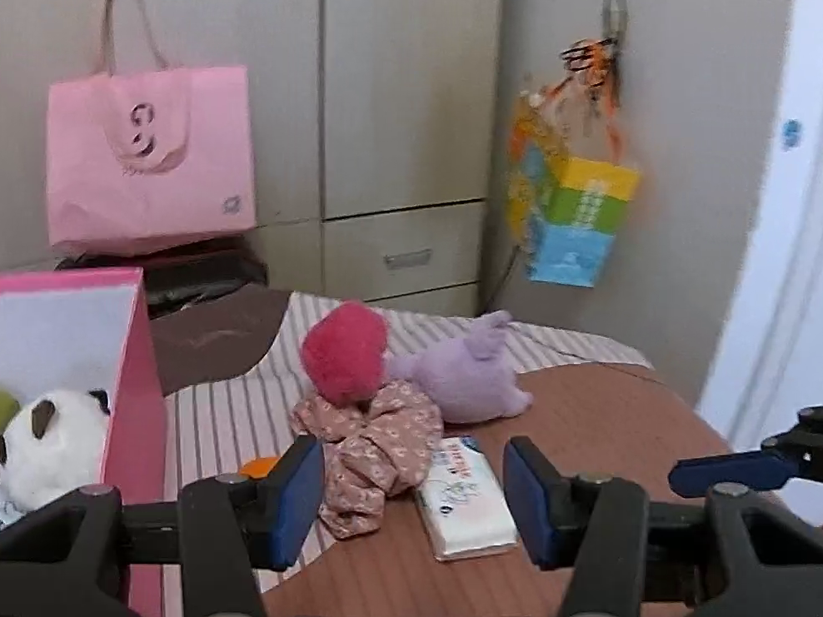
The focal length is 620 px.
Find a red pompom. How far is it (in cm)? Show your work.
Position in the image: (342, 349)
Opposite edges: (344, 303), (344, 405)
Size in the image = 405 - 303 = 102 px
True size ≈ 5.9 cm
Distance from the camera = focal length · true size / size in the image = 620 · 5.9 / 102 = 35.9 cm
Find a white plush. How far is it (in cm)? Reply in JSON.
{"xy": [37, 469], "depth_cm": 26.3}
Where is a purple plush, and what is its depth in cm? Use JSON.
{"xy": [467, 375], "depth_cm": 36.1}
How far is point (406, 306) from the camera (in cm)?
131.1
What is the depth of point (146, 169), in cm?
83.7
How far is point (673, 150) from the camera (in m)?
0.746
